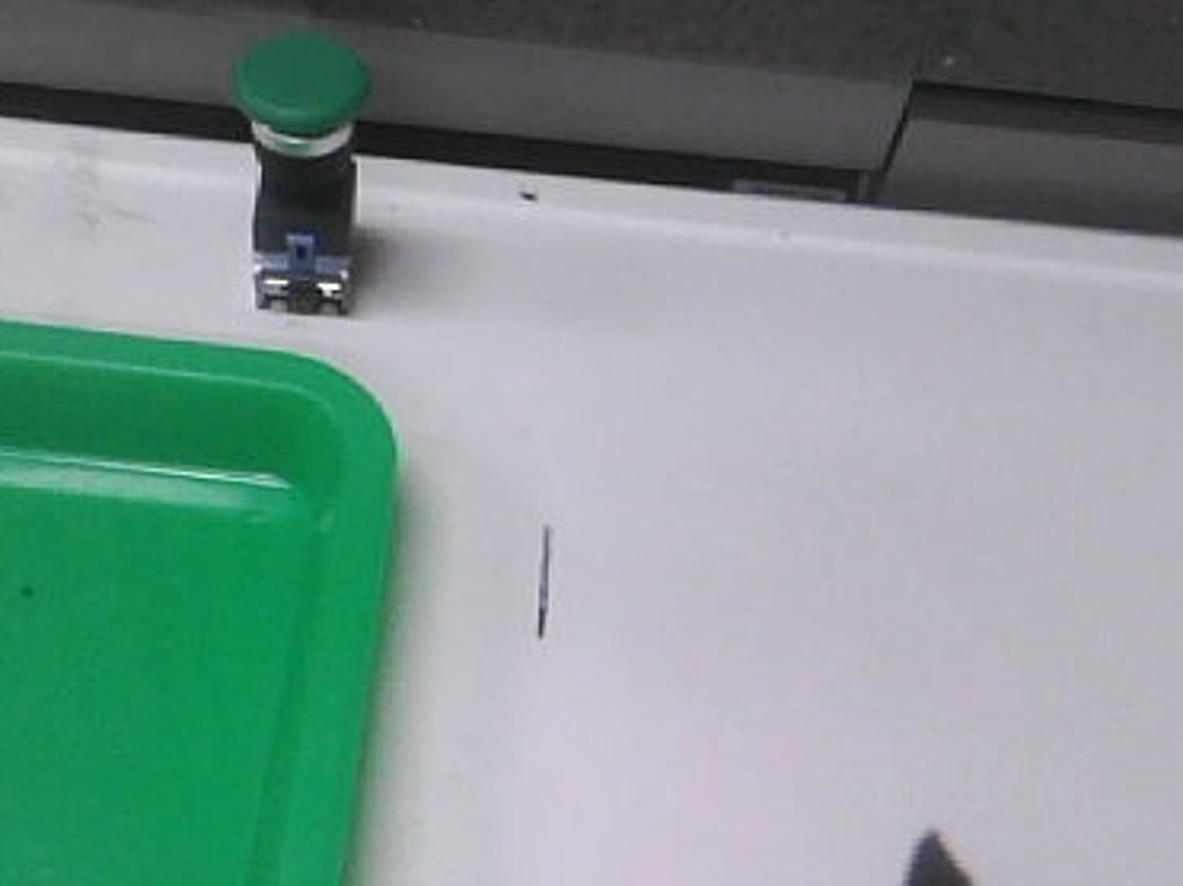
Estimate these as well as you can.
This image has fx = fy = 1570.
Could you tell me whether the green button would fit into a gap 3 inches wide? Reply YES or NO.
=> YES.
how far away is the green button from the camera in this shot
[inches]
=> Roughly 17.1 inches.
